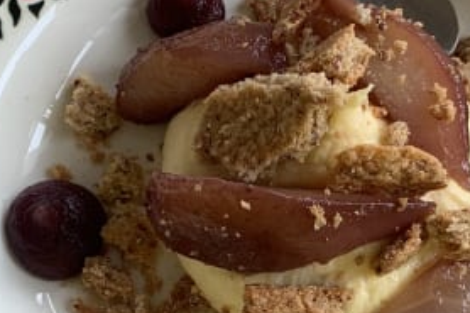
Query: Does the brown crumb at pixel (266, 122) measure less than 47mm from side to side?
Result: yes
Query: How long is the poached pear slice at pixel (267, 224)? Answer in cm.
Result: 6.5cm
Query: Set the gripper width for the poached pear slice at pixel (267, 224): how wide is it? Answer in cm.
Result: 1.9cm
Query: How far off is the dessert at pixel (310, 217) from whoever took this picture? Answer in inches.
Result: 14.2in
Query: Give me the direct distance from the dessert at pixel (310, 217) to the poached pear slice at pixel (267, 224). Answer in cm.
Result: 1.0cm
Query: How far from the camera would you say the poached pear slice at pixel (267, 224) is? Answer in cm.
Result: 36.3cm
